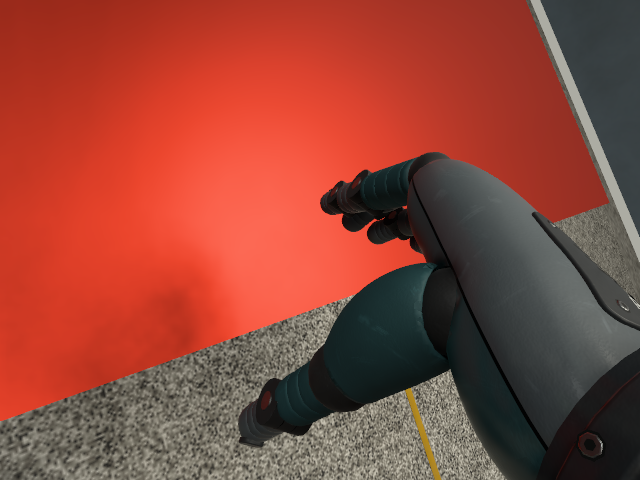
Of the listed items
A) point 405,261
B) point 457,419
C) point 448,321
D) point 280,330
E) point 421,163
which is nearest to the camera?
point 448,321

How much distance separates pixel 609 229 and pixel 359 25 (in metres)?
4.019

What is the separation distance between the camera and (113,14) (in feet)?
0.945

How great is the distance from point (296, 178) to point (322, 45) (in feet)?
0.544

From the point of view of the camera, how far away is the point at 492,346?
0.255 ft

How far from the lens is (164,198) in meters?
0.271

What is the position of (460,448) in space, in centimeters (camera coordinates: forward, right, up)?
(175.8, 61.9, -91.8)

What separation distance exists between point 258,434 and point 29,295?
0.500 ft

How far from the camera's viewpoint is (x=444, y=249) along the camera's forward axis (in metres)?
0.102

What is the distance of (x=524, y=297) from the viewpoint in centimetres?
7.9

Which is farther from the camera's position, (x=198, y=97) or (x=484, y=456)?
(x=484, y=456)

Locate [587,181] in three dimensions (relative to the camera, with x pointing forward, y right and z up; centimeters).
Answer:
(74.6, 50.0, 10.9)

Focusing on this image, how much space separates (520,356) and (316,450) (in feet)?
4.820

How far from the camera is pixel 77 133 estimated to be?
0.823 ft

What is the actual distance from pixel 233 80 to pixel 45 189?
17.0cm

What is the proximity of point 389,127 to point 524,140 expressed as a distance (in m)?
0.318

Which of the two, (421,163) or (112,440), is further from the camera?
(112,440)

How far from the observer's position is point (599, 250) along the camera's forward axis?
3.301 m

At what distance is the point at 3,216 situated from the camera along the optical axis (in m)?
0.217

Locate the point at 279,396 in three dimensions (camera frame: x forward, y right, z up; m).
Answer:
(0.140, -0.014, -0.055)

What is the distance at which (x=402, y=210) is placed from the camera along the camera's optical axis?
215mm

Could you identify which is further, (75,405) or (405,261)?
(75,405)

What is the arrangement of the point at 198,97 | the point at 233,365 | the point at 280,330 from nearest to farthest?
the point at 198,97 < the point at 233,365 < the point at 280,330
